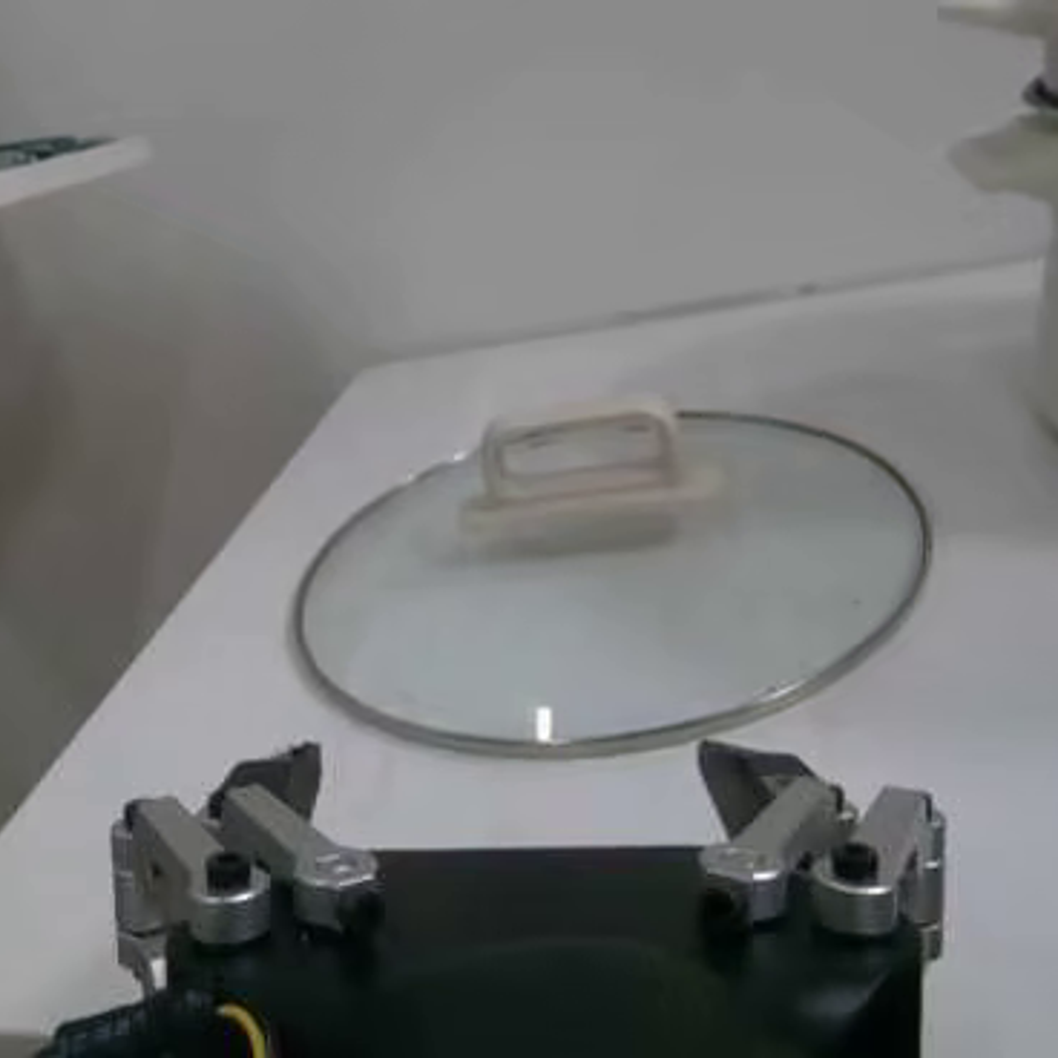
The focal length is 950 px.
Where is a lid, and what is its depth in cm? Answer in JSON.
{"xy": [616, 582], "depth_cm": 40.6}
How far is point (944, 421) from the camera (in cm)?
48.1
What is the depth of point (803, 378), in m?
0.566
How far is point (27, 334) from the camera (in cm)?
83.2
